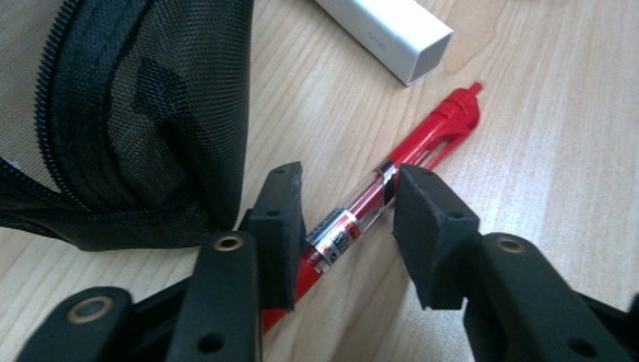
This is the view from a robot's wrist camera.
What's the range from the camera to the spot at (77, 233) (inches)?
3.5
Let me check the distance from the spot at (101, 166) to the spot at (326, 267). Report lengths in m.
0.066
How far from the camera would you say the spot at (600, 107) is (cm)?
12.9
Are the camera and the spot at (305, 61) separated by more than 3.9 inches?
Yes
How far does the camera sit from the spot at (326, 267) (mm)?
103
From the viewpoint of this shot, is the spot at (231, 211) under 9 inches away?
Yes
